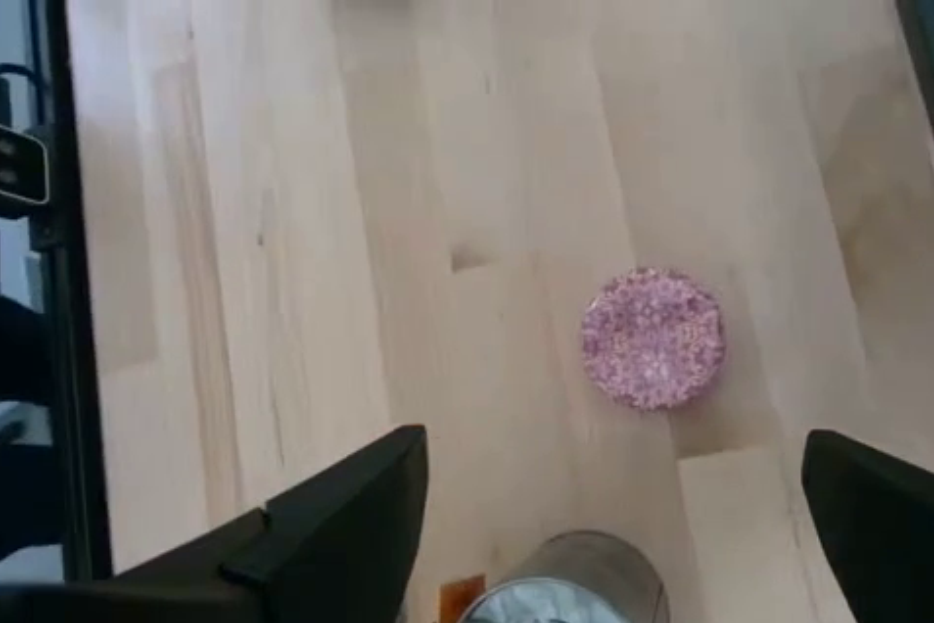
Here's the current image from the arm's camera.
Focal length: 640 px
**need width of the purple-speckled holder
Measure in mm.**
about 59mm

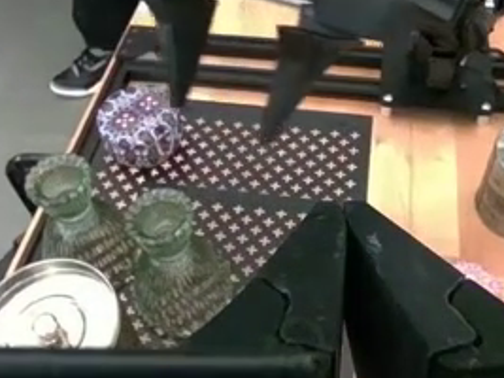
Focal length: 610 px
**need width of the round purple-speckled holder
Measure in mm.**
about 62mm

